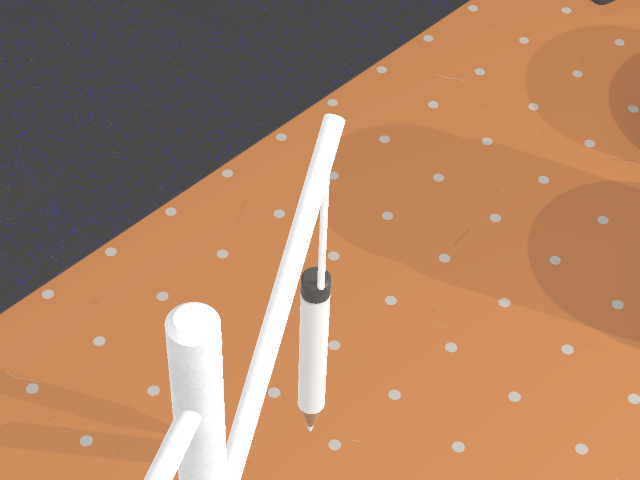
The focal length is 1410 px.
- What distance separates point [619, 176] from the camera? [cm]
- ~68.2cm
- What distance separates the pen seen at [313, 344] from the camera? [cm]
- ~49.8cm
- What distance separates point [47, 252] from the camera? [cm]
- ~156.3cm
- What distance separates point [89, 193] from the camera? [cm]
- ~162.3cm
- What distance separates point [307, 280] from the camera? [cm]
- ~47.6cm
